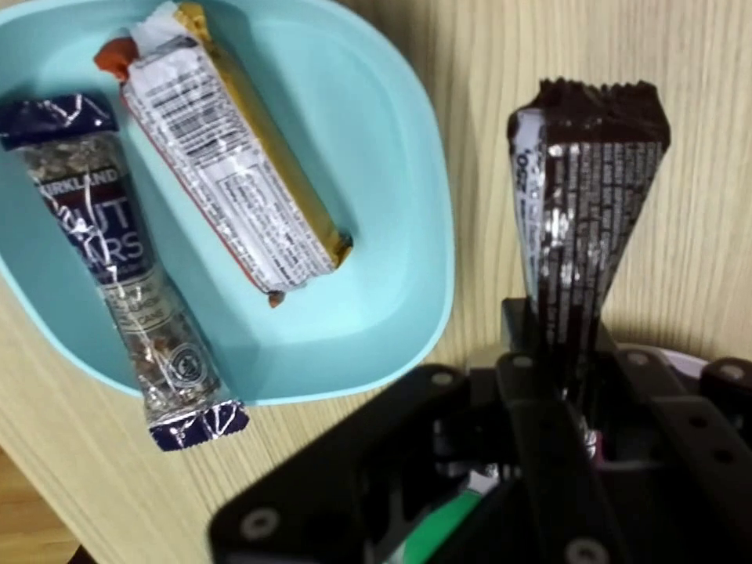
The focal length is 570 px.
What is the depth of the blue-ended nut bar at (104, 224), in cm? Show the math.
Actual size ~ 16.5 cm
Opposite edges: (37, 100), (220, 436)
Apparent size = sqrt((220 - 37)**2 + (436 - 100)**2) = 383 px
Depth = focal length * actual size / apparent size = 570 * 16.5 / 383 = 24.6 cm
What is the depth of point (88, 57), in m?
0.22
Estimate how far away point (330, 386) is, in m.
0.30
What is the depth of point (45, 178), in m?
0.23
